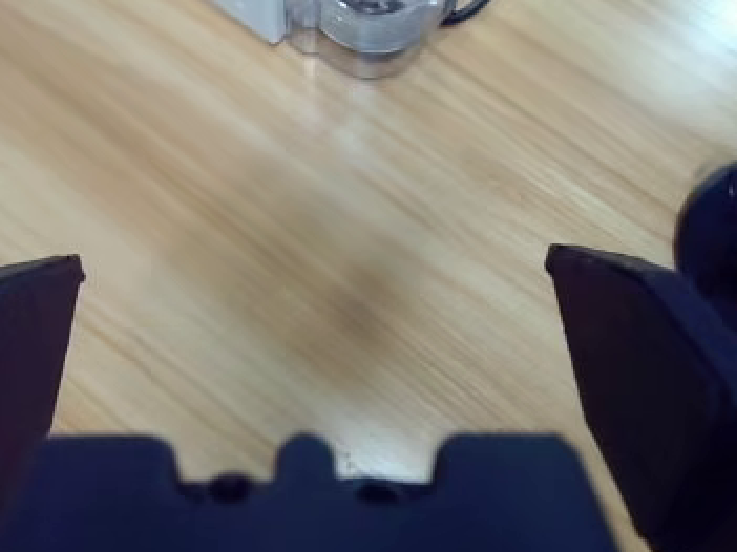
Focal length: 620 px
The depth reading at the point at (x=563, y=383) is 12.7in.
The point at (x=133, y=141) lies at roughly 12.9in from the camera.
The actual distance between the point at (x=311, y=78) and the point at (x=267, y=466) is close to 8.2in.
